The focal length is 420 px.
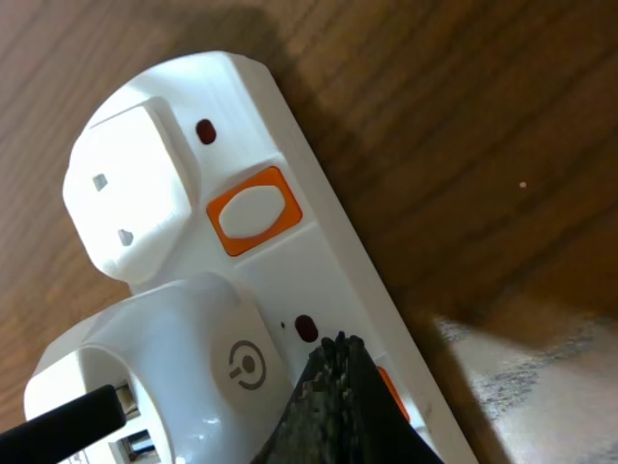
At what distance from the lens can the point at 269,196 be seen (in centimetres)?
10.5

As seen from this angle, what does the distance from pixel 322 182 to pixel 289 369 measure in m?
0.05

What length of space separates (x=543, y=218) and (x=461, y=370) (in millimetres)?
45

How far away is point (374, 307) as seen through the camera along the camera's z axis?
4.12 inches

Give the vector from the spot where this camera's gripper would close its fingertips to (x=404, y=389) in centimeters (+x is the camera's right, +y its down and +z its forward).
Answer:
(2.0, 0.3, 0.4)

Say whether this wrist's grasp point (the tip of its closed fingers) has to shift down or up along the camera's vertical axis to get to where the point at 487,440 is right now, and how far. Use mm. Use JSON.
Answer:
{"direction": "down", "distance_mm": 21}

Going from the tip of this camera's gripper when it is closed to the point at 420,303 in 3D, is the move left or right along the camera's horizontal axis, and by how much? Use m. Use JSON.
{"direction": "right", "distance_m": 0.027}

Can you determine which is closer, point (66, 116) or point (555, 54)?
point (555, 54)

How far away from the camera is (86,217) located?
0.417 feet

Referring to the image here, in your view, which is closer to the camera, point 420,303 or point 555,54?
point 555,54

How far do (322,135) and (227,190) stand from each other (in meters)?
0.03

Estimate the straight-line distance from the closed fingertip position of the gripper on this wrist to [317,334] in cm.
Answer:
1.2

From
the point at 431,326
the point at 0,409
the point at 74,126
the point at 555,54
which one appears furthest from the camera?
the point at 0,409

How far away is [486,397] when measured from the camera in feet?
0.35

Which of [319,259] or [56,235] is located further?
[56,235]

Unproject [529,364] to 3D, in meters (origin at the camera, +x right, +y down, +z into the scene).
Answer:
(0.054, 0.033, 0.101)

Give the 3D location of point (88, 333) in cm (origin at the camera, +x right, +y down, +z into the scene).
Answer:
(-4.7, 2.2, 9.0)

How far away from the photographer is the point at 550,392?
0.326ft

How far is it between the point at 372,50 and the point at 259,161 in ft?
0.14

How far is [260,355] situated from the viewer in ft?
0.29

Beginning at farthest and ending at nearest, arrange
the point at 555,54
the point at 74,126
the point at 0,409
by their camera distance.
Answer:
the point at 0,409, the point at 74,126, the point at 555,54

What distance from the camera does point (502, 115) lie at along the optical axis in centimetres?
9.5

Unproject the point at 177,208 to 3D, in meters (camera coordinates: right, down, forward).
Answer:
(-0.034, -0.006, 0.109)

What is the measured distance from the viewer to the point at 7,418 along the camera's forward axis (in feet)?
0.80

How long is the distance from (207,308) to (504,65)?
85 millimetres

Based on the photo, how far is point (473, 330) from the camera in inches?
4.18

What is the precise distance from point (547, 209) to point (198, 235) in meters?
0.09
